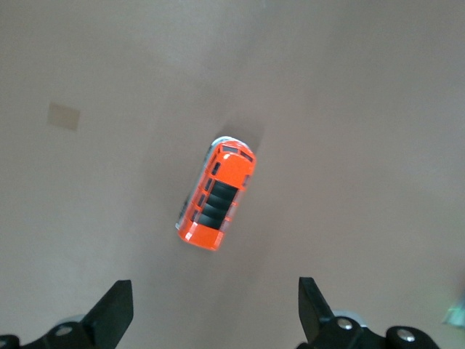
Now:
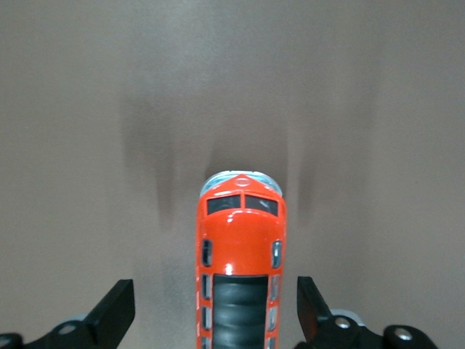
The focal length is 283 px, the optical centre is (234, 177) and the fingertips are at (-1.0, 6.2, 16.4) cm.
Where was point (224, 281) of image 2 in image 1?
[219, 184]
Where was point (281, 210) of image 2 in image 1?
[253, 162]
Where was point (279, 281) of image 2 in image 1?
[241, 194]
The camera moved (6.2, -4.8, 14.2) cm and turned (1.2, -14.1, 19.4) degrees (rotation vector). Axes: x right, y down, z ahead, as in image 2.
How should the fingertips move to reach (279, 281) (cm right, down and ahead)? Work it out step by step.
Match in image 1: (241, 194)
Lens distortion: small
Corrected for the turn = (241, 194) rotated by (-1.2, 14.1, -19.4) degrees = (318, 185)
Disparity in y = 185 - 281 = -96 px
Pixels from centre = 185 - 177 = 8 px
Depth = (focal length * move down - pixels from centre * move ahead) / disparity = (283 * (-4.8) - 8 * 14.2) / (-96) = (-1358.4 - 113.6) / (-96) = -1472 / (-96) = 15.3 cm
Right of the camera = (x - centre x) * depth / focal length = (279 - 234) * 15.3 / 283 = 2.4 cm
Down from the camera = (y - centre y) * depth / focal length = (281 - 177) * 15.3 / 283 = 5.6 cm
Offset = (right, down, depth) - fingertips = (2.4, 5.6, 15.3) - (-1.0, 6.2, 16.4) = (3.4, -0.6, -1.1) cm
Between the fingers? maybe
